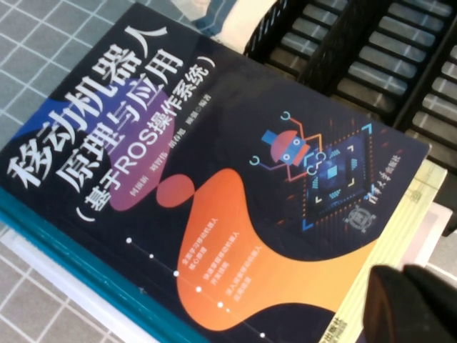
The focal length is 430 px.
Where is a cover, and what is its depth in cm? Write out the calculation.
Pixel: (237, 193)
Endpoints: (53, 93), (360, 269)
Span in the image = sqrt((360 - 53)^2 + (269 - 93)^2) = 354 px
True span: about 24.6 cm
Distance from the camera = focal length * true span / span in the image = 430 * 24.6 / 354 = 29.9 cm
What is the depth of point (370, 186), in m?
0.271
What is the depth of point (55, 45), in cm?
48.9
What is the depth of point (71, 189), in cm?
29.0
